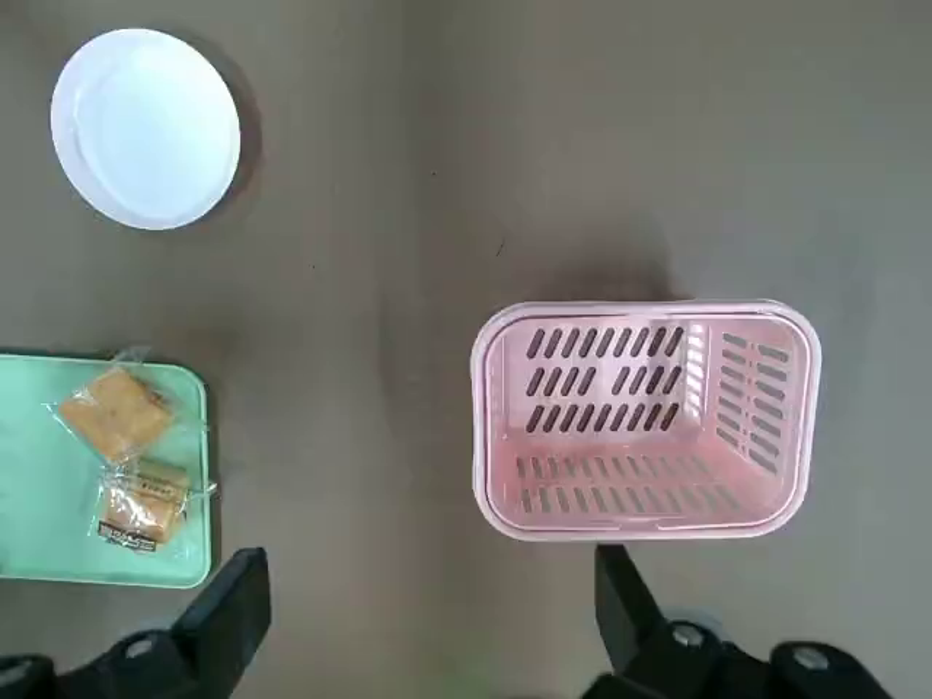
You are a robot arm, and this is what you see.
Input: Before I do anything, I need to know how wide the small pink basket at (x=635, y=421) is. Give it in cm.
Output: 19.1 cm.
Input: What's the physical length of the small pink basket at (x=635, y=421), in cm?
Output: 27.3 cm.
